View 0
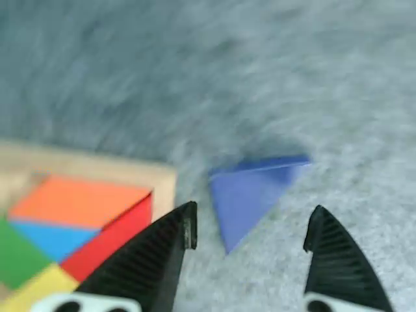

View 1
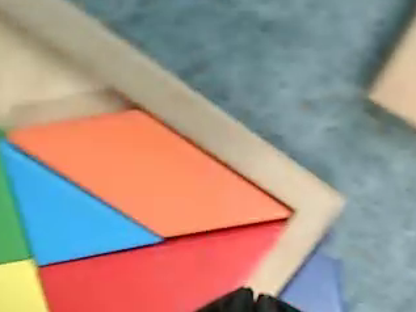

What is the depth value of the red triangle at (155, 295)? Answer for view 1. Approx. 16.4 cm.
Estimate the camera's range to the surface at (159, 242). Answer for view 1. Approx. 16.1 cm.
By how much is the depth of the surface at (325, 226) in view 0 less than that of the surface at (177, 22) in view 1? 5.5 cm.
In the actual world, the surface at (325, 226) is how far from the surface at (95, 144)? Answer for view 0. Approx. 10.8 cm.
